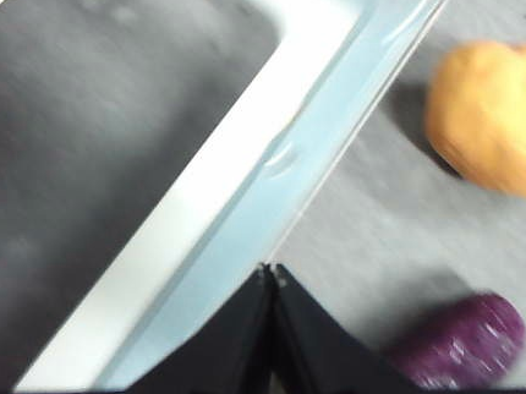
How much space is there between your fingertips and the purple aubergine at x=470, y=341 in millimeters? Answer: roughly 135 mm
